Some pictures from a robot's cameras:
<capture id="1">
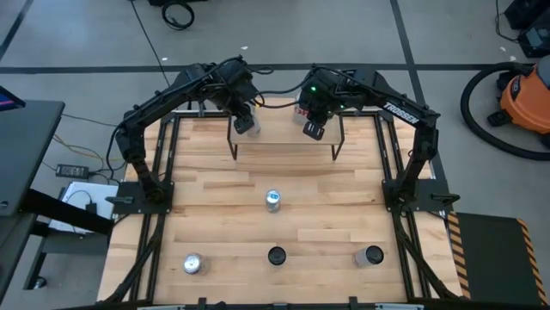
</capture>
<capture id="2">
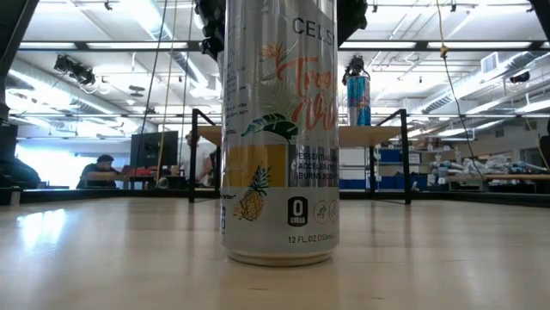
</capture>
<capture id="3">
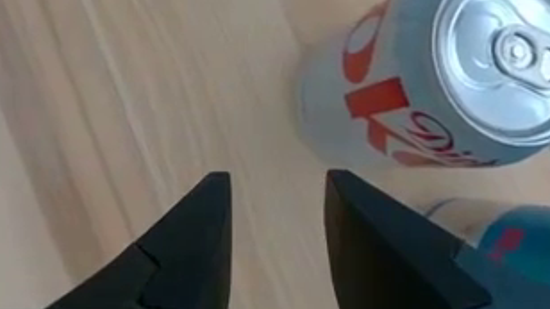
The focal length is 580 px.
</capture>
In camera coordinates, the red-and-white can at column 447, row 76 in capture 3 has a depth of 16.6cm.
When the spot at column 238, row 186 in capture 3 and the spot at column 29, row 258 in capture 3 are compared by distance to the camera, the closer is the spot at column 238, row 186 in capture 3.
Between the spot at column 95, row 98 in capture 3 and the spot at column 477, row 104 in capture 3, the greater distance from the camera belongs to the spot at column 95, row 98 in capture 3.
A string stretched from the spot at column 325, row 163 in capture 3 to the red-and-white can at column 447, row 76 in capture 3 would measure 12.4cm.
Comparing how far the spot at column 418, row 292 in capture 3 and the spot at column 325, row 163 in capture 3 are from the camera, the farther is the spot at column 325, row 163 in capture 3.
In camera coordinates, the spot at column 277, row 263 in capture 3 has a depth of 27.8cm.
